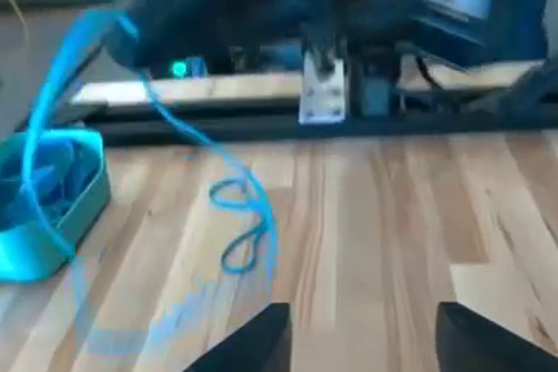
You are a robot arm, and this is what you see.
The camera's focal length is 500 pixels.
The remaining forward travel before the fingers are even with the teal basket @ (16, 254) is two hundred forty-nine millimetres.
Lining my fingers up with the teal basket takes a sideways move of two hundred forty-three millimetres to the left.
